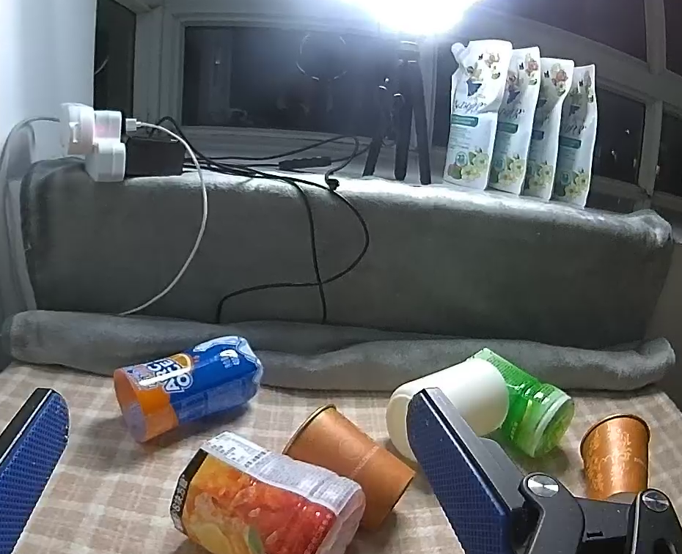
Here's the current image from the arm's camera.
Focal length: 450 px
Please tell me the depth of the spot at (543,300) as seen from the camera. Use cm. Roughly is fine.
50 cm.

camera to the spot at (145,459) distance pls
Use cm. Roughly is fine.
31 cm.

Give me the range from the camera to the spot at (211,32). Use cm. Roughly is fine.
103 cm.

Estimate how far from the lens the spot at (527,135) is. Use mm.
601 mm.

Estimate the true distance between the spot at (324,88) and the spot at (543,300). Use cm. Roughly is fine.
87 cm.

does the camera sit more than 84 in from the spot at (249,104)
No.

